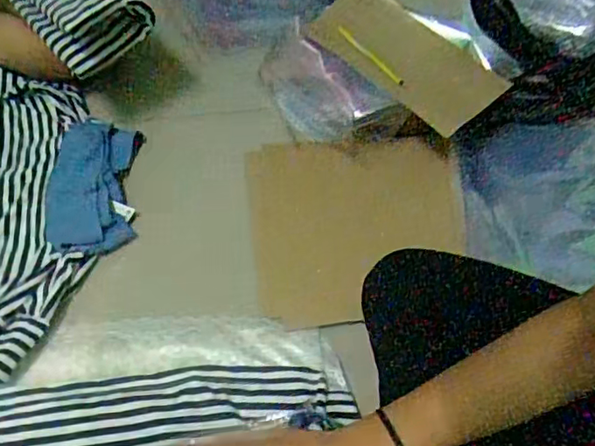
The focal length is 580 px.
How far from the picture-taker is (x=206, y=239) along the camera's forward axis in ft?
2.762

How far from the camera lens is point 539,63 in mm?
718

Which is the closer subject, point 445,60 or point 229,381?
point 229,381

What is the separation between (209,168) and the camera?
2.584ft

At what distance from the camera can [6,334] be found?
23.28 inches

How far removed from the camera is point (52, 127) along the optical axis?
0.772 metres

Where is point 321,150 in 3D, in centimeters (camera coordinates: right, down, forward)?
(3.1, -9.4, 75.4)

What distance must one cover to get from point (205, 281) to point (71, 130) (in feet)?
0.938

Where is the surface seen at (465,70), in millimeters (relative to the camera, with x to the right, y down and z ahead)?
(210, -190, 722)

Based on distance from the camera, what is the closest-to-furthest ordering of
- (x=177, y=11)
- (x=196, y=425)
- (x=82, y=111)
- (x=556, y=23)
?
(x=196, y=425)
(x=556, y=23)
(x=82, y=111)
(x=177, y=11)

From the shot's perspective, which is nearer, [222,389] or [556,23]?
[222,389]

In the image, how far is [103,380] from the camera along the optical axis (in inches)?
22.91

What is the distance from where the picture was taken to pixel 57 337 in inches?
23.92

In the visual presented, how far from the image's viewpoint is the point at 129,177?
77.0 centimetres

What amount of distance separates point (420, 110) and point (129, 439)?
49.6 cm

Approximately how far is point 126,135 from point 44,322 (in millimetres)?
271

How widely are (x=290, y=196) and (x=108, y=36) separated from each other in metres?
0.307

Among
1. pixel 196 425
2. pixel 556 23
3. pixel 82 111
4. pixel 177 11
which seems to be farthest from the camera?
pixel 177 11

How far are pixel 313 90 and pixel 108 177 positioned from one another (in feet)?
0.916

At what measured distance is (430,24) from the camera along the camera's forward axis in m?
0.720

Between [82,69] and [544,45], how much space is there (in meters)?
0.568

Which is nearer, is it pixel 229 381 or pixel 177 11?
pixel 229 381

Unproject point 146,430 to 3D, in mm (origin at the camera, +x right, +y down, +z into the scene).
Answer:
(-143, 196, 548)
